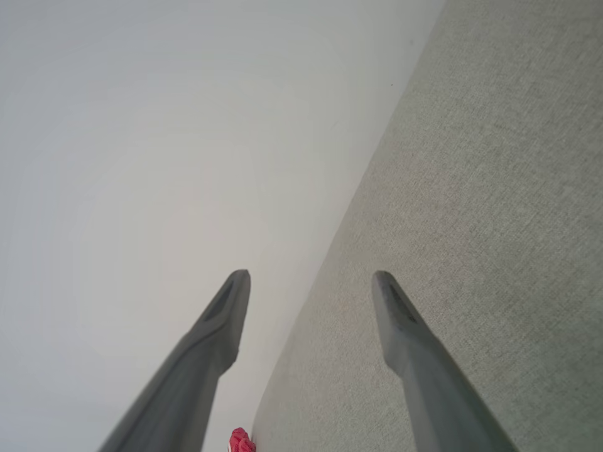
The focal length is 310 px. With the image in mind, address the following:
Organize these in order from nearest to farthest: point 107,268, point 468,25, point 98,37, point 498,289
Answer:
point 498,289
point 468,25
point 98,37
point 107,268

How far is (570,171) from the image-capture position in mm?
130

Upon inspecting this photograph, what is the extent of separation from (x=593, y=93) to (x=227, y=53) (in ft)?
1.51

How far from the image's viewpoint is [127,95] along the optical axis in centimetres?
48.0

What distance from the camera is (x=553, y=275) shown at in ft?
0.42

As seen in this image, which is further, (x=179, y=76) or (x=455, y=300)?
(x=179, y=76)

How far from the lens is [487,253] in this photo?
16.3 centimetres

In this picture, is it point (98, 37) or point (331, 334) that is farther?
point (98, 37)

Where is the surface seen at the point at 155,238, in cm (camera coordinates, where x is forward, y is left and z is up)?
(61.5, 28.8, -2.5)

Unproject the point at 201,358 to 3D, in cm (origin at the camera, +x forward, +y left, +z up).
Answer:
(7.6, 2.4, -3.2)

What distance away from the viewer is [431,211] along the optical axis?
8.51 inches

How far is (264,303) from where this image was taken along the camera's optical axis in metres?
0.73

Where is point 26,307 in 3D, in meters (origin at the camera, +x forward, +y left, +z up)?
(0.677, 0.611, -0.181)

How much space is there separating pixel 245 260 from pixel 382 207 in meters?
0.42

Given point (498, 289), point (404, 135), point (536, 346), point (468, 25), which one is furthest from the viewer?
point (404, 135)

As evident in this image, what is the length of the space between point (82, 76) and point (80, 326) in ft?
1.81

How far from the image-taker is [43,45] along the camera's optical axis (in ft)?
1.41

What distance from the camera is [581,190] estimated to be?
0.408 feet

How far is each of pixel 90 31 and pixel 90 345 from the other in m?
0.69

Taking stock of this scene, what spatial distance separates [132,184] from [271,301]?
38.0cm

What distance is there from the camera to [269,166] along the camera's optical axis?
1.831ft

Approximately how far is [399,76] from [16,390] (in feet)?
3.86

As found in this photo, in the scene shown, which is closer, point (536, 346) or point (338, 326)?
point (536, 346)
